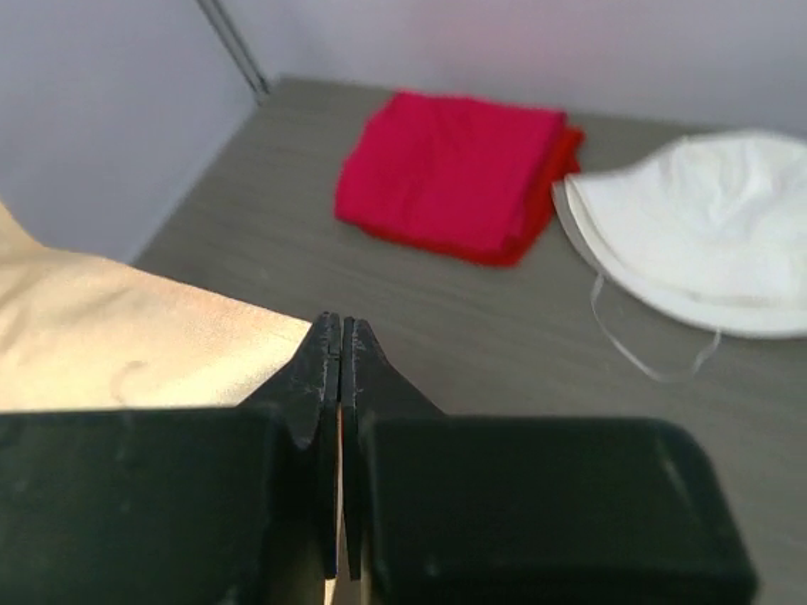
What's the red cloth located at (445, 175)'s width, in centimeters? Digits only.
26.0
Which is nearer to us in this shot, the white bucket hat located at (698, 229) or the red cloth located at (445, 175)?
white bucket hat
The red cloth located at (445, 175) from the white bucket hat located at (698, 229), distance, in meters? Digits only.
0.281
